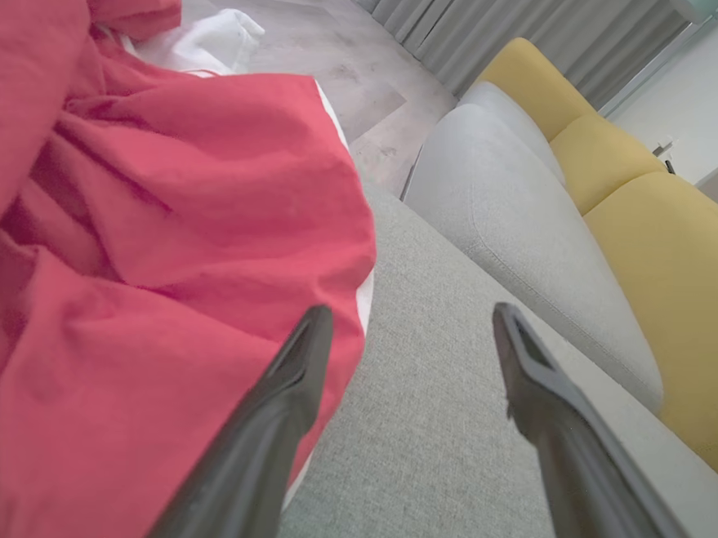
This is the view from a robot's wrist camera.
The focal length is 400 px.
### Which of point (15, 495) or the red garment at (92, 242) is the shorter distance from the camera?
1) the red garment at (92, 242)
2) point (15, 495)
2) point (15, 495)

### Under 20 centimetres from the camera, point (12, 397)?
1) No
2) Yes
2) Yes

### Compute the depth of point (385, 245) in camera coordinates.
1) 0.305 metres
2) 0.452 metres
1) 0.305 metres

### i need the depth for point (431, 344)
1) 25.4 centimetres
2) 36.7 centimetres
1) 25.4 centimetres

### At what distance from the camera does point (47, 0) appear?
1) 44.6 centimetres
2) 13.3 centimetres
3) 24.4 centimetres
2) 13.3 centimetres

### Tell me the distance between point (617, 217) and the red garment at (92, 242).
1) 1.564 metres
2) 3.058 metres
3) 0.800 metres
1) 1.564 metres

